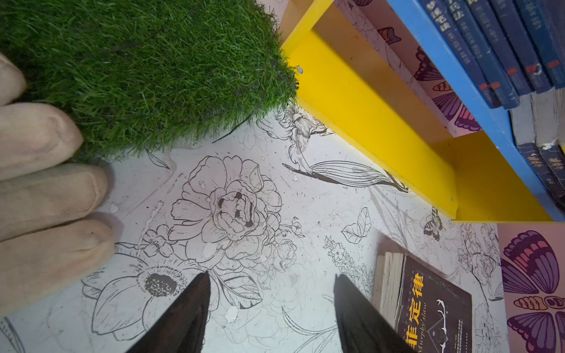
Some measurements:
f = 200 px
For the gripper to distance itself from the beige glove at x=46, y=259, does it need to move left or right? right
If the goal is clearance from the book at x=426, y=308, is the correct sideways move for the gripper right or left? left
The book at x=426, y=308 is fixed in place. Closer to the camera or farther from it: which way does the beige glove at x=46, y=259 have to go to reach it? farther
